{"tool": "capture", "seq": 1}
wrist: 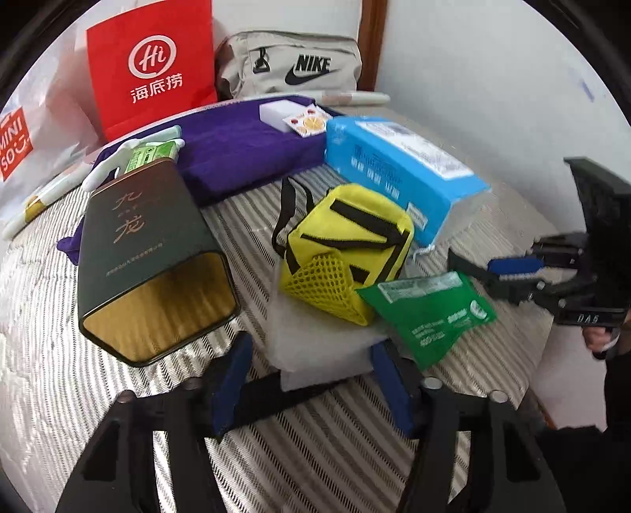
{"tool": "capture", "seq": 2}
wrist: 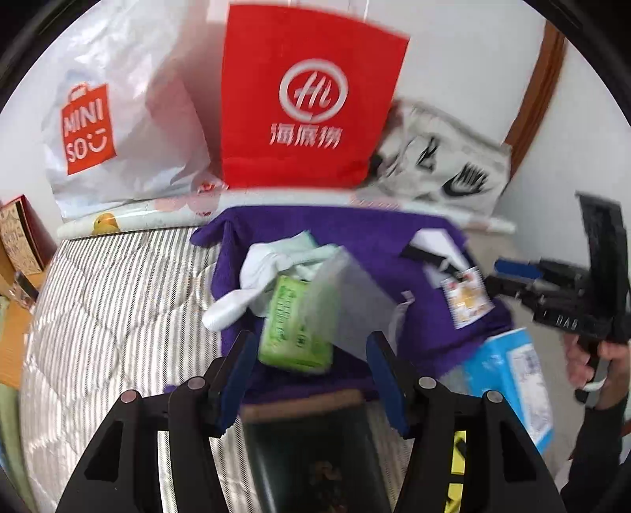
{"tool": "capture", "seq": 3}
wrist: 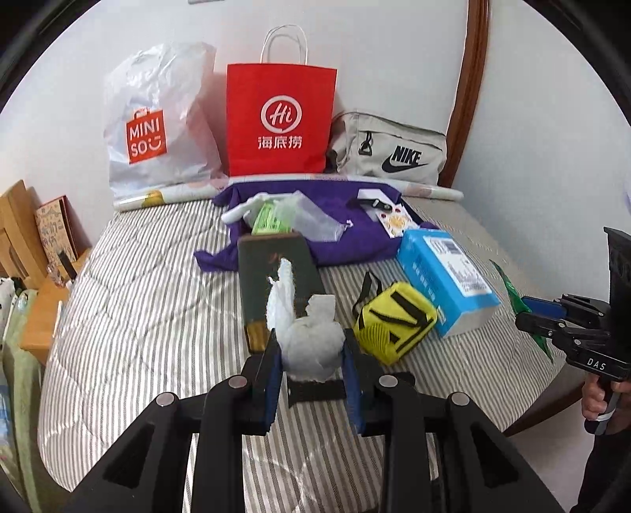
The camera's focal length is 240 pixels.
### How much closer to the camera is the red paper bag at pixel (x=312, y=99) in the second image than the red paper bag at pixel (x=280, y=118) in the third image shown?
18.3 centimetres

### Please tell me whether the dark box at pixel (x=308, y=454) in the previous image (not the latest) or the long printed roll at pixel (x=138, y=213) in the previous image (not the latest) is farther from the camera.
the long printed roll

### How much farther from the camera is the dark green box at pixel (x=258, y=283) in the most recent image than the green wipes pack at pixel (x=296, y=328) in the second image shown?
3.8 centimetres

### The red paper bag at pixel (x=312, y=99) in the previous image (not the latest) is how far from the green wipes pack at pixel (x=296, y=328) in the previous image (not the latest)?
~26.6 centimetres

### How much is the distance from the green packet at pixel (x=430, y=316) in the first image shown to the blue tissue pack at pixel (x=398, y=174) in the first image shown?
~11.2 centimetres

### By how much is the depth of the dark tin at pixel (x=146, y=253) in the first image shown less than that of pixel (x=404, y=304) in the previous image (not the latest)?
16.9 centimetres

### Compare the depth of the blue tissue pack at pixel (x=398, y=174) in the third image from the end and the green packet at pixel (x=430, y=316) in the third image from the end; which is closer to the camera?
the green packet

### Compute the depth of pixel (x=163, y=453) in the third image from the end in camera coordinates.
~8.7 centimetres

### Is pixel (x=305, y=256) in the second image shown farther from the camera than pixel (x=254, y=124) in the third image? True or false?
false

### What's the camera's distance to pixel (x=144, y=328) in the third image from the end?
~9.6 centimetres

